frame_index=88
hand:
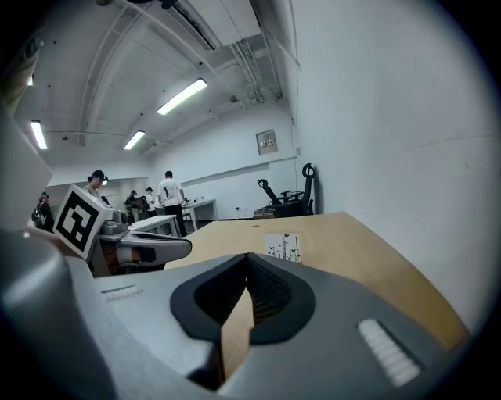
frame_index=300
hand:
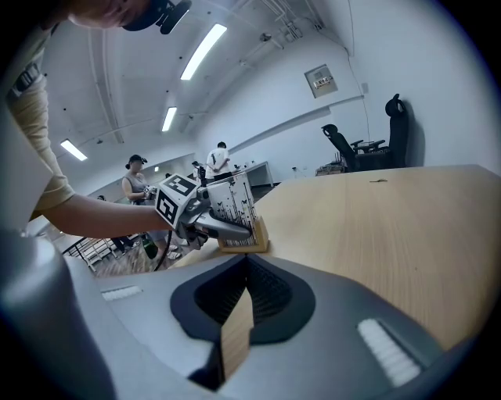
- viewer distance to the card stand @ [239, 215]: 22 centimeters
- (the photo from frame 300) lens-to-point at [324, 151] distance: 204 centimeters
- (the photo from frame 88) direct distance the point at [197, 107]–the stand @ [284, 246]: 351 centimeters
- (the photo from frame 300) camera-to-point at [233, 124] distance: 305 centimeters
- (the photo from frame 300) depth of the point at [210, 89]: 249 centimeters
